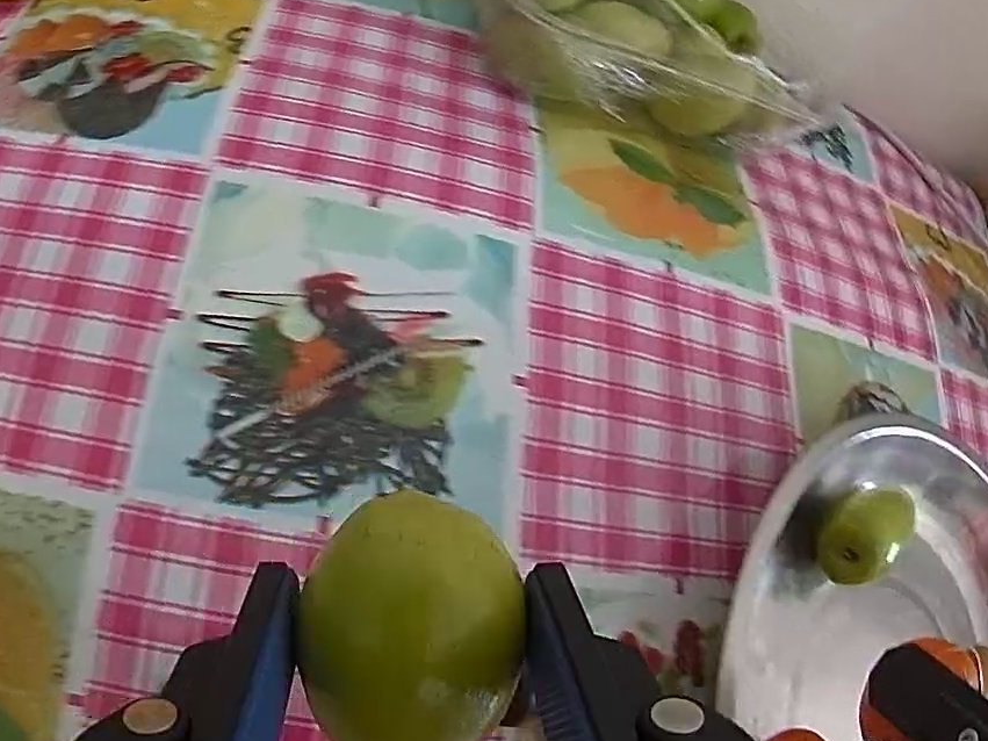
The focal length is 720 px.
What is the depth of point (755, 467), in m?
0.256
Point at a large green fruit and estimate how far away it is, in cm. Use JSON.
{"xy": [410, 611], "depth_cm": 10.0}
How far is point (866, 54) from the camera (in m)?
0.356
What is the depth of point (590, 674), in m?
0.084
